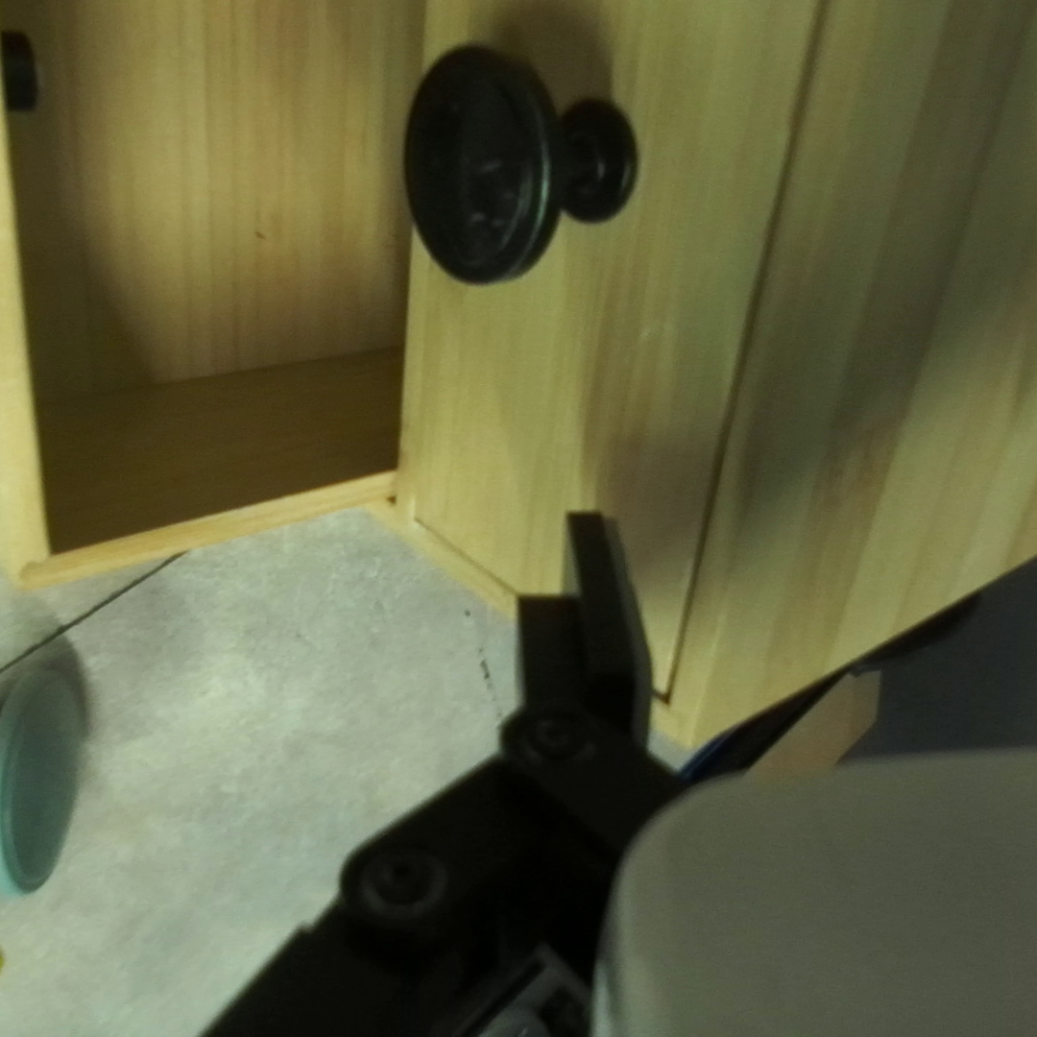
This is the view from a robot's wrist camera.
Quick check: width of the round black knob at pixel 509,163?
1.3in

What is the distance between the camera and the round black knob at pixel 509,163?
5.6in

